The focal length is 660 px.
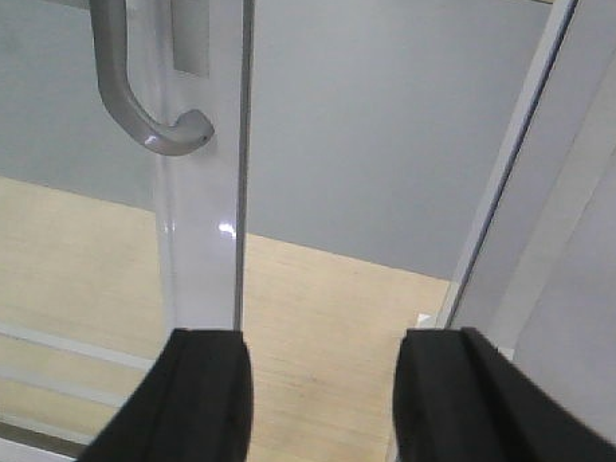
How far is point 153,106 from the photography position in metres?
0.504

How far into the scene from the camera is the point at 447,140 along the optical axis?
189.4cm

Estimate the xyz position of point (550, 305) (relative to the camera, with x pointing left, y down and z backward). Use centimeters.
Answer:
(-20.7, 6.4, -57.5)

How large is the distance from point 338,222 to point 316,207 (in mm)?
71

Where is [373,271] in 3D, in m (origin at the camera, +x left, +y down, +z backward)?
(-0.143, 0.090, -1.475)

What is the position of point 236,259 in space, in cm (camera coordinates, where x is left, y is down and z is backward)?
(6.7, 2.6, -62.3)

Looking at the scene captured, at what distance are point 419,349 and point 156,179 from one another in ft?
1.648

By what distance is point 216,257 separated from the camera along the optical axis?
61.0 centimetres

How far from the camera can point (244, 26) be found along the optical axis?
1.480 feet

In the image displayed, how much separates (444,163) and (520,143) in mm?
1368

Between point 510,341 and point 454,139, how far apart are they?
4.462 feet

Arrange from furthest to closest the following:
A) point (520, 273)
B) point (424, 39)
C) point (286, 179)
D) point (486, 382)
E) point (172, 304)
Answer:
1. point (424, 39)
2. point (286, 179)
3. point (172, 304)
4. point (520, 273)
5. point (486, 382)

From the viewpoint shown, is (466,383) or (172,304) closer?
(466,383)

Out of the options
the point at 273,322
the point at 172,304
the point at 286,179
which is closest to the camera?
the point at 172,304

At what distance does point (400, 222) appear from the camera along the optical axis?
64.09 inches

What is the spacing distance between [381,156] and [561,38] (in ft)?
4.595

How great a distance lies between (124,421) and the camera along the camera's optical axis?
89mm

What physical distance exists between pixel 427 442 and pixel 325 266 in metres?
1.390

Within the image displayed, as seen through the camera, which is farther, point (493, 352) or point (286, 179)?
point (286, 179)

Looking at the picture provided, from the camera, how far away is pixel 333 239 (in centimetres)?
155.9

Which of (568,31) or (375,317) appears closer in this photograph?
(568,31)

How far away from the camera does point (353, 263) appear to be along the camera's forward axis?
1491 mm

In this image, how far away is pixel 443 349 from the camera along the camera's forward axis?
0.104m
